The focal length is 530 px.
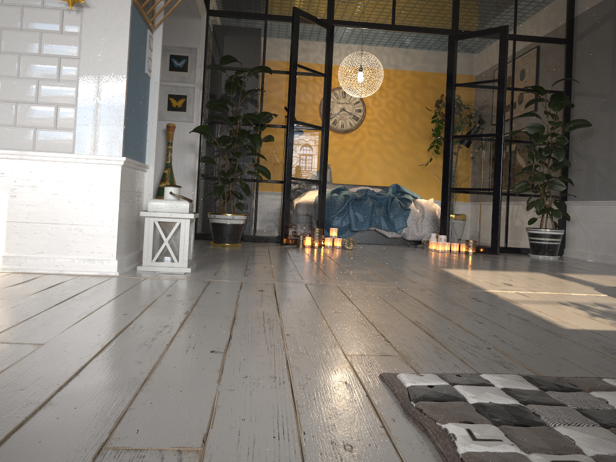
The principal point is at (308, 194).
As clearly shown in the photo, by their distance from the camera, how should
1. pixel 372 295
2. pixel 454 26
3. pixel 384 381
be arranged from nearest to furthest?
pixel 384 381, pixel 372 295, pixel 454 26

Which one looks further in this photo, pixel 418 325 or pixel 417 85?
pixel 417 85

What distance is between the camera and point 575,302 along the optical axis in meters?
2.53

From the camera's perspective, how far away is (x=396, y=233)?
6.01 meters

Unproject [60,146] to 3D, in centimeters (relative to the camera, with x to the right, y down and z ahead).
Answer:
(-123, -24, 264)

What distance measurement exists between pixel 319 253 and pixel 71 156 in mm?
2389

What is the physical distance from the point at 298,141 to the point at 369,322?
11.5 ft

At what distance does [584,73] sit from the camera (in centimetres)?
562

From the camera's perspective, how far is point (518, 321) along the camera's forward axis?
2015 millimetres

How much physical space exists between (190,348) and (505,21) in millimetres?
5521

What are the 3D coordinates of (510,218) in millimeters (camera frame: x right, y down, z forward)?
(2192, 260, 5764)

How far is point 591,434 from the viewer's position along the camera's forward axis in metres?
0.91

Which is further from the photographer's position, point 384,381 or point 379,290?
point 379,290

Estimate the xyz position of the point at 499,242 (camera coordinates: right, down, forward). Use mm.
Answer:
(1905, 478, 5292)

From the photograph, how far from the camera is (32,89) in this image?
264 centimetres

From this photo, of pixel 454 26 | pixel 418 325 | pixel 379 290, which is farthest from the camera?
pixel 454 26

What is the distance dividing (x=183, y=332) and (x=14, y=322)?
517 millimetres

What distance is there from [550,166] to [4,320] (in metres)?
5.55

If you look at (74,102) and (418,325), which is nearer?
(418,325)

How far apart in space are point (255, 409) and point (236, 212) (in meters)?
4.54

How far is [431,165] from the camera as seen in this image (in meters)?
8.42

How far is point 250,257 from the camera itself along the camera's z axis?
3.93m

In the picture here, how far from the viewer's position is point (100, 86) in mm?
2667
